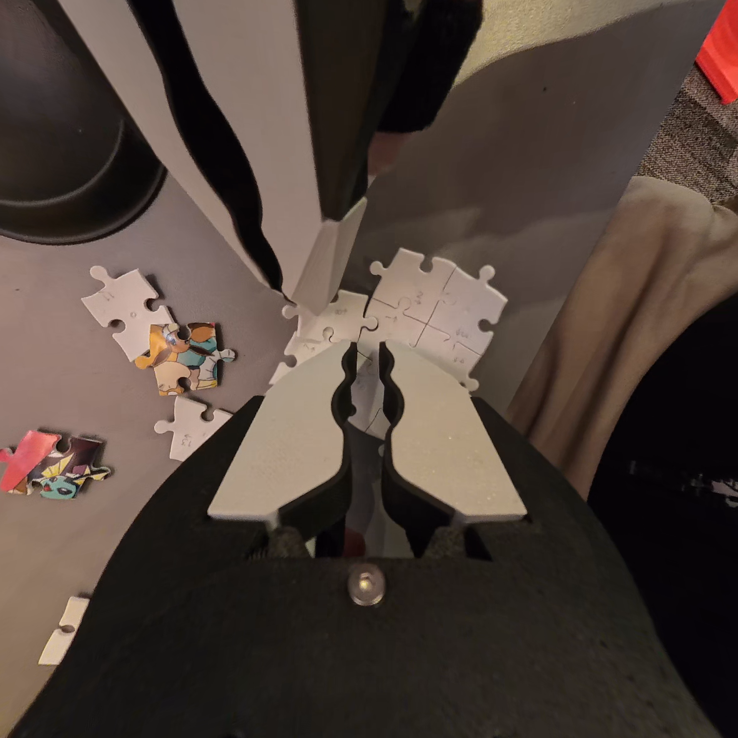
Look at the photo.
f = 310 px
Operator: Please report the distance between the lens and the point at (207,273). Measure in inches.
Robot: It's roughly 5 inches from the lens.
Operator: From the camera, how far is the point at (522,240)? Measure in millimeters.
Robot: It's about 158 millimeters away.
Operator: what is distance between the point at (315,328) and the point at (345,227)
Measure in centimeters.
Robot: approx 7 centimeters
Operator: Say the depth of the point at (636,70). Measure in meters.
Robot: It's 0.16 meters away.
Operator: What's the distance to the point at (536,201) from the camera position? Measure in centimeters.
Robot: It's about 16 centimeters away.
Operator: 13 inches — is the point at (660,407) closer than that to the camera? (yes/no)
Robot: yes
